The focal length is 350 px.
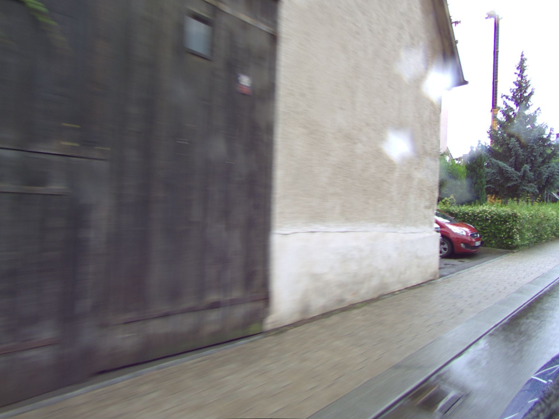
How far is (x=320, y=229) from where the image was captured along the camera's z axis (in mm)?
4695

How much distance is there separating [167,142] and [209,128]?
0.49 m

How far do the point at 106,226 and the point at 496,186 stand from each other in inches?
1087

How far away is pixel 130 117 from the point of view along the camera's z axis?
292 centimetres

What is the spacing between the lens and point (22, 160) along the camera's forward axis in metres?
2.42

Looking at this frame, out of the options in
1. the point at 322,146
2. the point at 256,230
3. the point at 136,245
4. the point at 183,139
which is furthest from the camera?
the point at 322,146

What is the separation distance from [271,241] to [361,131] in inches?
92.4

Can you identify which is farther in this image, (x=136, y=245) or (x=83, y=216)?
(x=136, y=245)

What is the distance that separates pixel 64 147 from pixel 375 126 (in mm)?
4349

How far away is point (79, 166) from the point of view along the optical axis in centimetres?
267

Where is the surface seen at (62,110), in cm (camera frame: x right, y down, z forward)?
(-166, -72, 256)

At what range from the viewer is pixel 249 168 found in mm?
3810

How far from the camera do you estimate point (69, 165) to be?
8.58 feet

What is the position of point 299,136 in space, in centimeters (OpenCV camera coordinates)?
(25, -88, 437)

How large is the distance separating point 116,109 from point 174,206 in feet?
3.14

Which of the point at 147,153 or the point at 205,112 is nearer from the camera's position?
the point at 147,153

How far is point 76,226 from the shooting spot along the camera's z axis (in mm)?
2698

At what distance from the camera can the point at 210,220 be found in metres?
3.53

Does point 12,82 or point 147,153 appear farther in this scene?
point 147,153

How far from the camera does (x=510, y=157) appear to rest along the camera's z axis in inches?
995

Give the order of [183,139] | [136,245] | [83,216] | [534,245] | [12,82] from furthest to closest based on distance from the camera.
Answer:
[534,245]
[183,139]
[136,245]
[83,216]
[12,82]

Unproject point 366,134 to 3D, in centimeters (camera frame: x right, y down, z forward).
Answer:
(132, -109, 534)

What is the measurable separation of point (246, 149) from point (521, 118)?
2633 centimetres
